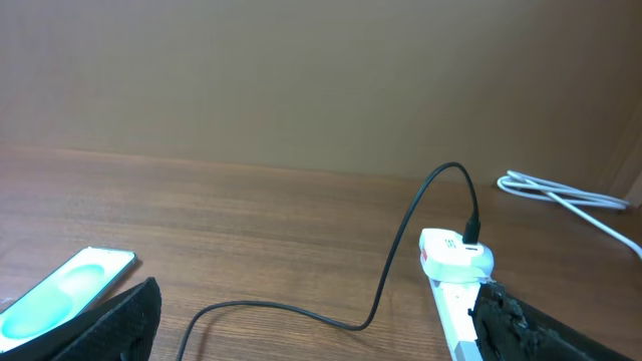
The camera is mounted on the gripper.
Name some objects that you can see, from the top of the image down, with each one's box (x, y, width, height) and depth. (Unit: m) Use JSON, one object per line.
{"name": "white cable", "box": [497, 170, 145, 89], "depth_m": 0.609}
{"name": "white plastic device", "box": [419, 229, 75, 132], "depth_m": 0.332}
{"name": "white plastic device", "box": [0, 247, 136, 106], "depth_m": 0.342}

